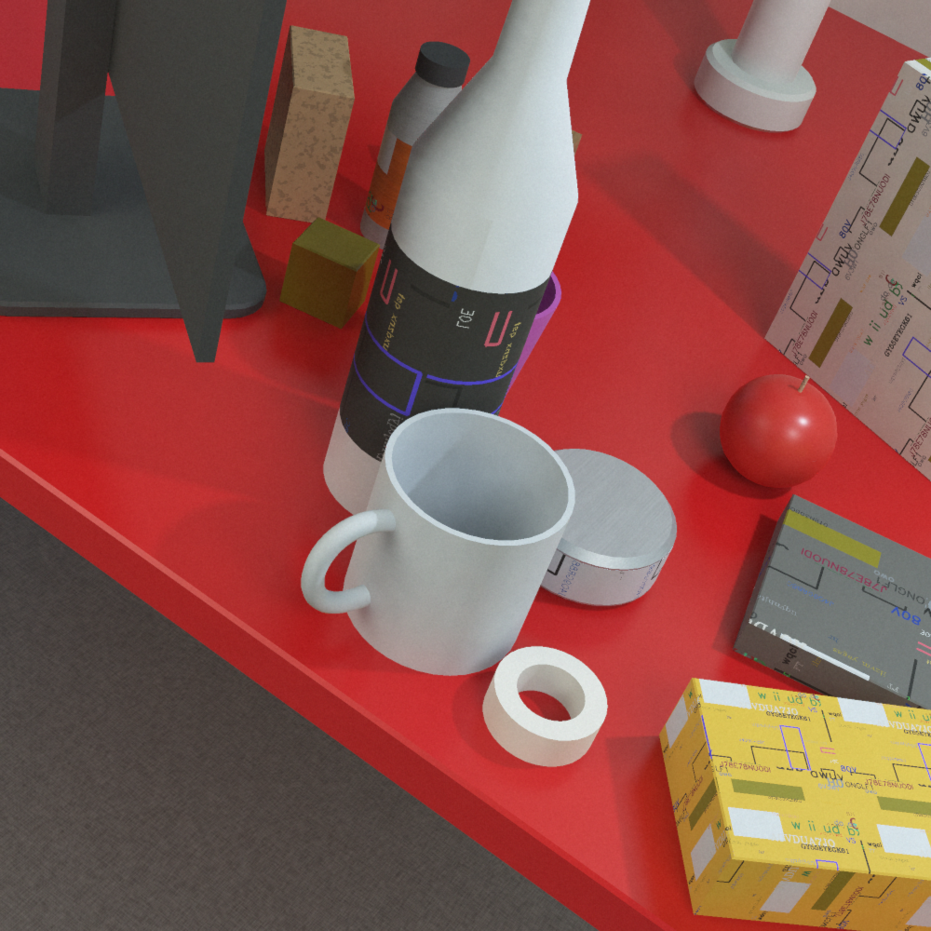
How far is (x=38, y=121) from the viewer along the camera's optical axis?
838mm

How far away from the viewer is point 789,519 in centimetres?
78.1

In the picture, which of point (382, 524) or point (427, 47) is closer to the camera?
point (382, 524)

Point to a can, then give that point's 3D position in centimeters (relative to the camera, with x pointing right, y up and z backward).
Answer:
(610, 532), at (7.1, -3.3, -71.4)

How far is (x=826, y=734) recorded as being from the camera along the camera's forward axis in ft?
2.104

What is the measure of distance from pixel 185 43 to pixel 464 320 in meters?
0.168

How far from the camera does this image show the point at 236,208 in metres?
0.577

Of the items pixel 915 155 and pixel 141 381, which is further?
pixel 915 155

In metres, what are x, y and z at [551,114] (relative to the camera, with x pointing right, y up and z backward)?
(0.035, 0.144, -0.598)

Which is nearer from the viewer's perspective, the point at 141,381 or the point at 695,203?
the point at 141,381

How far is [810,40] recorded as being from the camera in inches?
45.56

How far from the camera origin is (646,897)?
605mm

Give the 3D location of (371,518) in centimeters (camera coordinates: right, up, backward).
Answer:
(-4.0, -2.2, -61.7)

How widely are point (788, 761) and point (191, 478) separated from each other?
0.311 meters

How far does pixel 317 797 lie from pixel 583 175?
0.792 meters

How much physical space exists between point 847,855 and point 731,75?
0.739 meters

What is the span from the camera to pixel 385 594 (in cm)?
64.6

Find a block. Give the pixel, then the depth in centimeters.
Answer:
(329, 272), 81.5 centimeters

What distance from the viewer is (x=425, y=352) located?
654 mm
